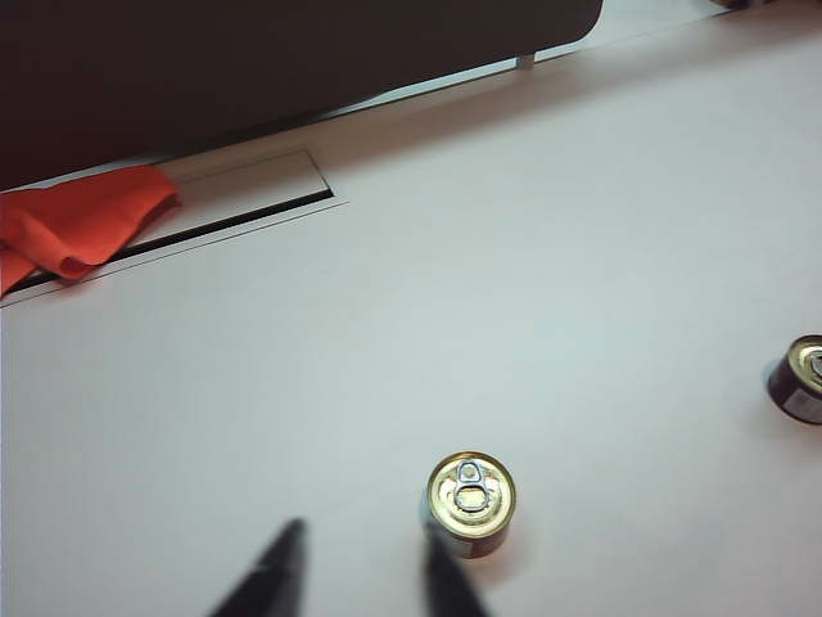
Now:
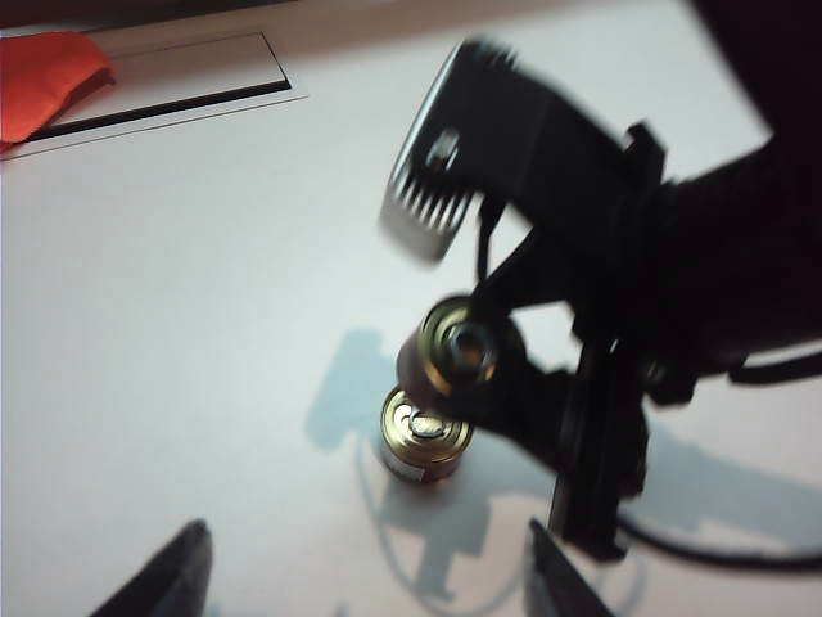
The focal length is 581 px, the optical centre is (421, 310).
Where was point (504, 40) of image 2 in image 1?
[523, 133]
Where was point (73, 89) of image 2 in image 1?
[146, 214]
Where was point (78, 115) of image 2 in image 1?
[150, 235]
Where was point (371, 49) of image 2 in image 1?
[403, 154]
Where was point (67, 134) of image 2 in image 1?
[141, 253]
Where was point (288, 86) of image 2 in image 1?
[330, 194]
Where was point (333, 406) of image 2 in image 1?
[384, 486]
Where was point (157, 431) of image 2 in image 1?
[225, 517]
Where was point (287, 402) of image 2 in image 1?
[341, 484]
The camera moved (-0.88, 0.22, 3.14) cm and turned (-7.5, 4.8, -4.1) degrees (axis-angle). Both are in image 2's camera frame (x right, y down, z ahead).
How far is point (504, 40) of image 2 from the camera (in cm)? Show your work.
In image 1: (523, 133)
Lens distortion: small
Corrected for the turn = (523, 133) rotated by (7.5, -4.8, 4.1) degrees = (493, 55)
Parallax in y = 55 - 40 = 15 px
Pixels from centre = 55 - 310 = -255 px
Depth = (focal length · move down - pixels from centre · move ahead) / parallax = (581 · 0.22 - (-255) · 3.14) / 15 = (127.82 - (-800.7)) / 15 = 928.52 / 15 = 61.9 cm
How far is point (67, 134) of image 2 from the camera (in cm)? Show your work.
In image 1: (141, 253)
Lens distortion: small
Corrected for the turn = (141, 253) rotated by (7.5, -4.8, 4.1) degrees = (78, 147)
Parallax in y = 147 - 134 = 13 px
Pixels from centre = 147 - 310 = -163 px
Depth = (focal length · move down - pixels from centre · move ahead) / parallax = (581 · 0.22 - (-163) · 3.14) / 13 = (127.82 - (-511.82)) / 13 = 639.64 / 13 = 49.2 cm
